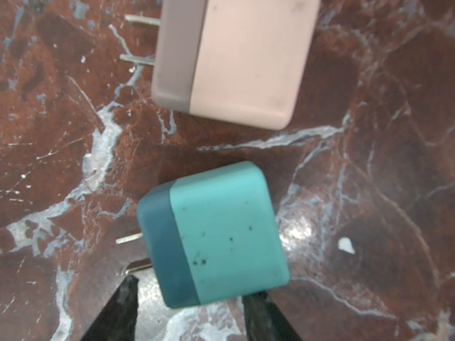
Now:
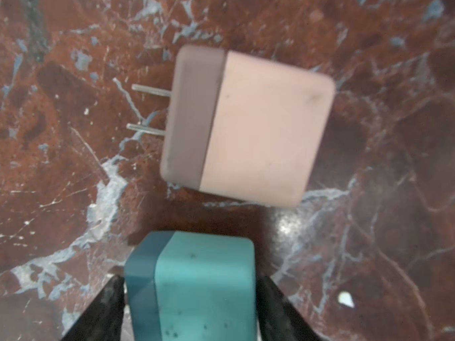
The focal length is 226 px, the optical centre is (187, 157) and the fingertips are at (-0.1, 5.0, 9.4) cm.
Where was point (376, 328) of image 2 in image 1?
[379, 276]
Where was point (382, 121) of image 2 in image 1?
[373, 53]
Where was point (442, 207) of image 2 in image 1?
[439, 140]
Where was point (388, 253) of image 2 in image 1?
[387, 193]
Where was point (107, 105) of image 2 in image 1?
[103, 52]
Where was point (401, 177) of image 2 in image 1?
[396, 111]
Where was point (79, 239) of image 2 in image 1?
[74, 191]
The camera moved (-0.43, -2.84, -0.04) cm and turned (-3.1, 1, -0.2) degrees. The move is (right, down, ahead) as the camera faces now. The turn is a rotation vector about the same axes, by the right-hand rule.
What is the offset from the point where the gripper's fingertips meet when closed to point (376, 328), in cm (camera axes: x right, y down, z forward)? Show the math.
Same point in image 1: (379, 276)
Lens distortion: small
Corrected for the turn = (379, 276) rotated by (3.1, -1, 0.2) degrees = (367, 260)
Disparity in y = 260 − 328 = -68 px
Pixels from centre = 260 − 157 = 103 px
Depth = (focal length × move down − pixels from centre × move ahead) ÷ disparity = (226 × (-2.84) − 103 × (-0.04)) ÷ (-68) = (-641.84 − (-4.12)) ÷ (-68) = -637.72 ÷ (-68) = 9.4 cm
Right of the camera ≈ 7.9 cm
Down from the camera ≈ 6.7 cm
Offset = (right, down, depth) − fingertips = (7.9, 6.7, 9.4) − (-0.1, 5.0, 9.4) = (8.0, 1.7, 0.0) cm
Between the fingers? no
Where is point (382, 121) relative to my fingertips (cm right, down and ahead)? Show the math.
Same point in image 1: (373, 53)
Lens distortion: small
Corrected for the turn = (373, 53) rotated by (3.1, -1, 0.2) degrees = (372, 40)
Disparity in y = 40 − 121 = -81 px
Pixels from centre = 40 − 157 = -117 px
Depth = (focal length × move down − pixels from centre × move ahead) ÷ disparity = (226 × (-2.84) − (-117) × (-0.04)) ÷ (-81) = (-641.84 − 4.68) ÷ (-81) = -646.52 ÷ (-81) = 8.0 cm
Right of the camera = (x − centre x) × depth ÷ focal length = (382 − 187) × 8.0 ÷ 226 = 6.9 cm
Down from the camera = (y − centre y) × depth ÷ focal length = (121 − 157) × 8.0 ÷ 226 = -1.3 cm
Offset = (right, down, depth) − fingertips = (6.9, -1.3, 8.0) − (-0.1, 5.0, 9.4) = (7.0, -6.3, -1.4) cm
Between the fingers? no
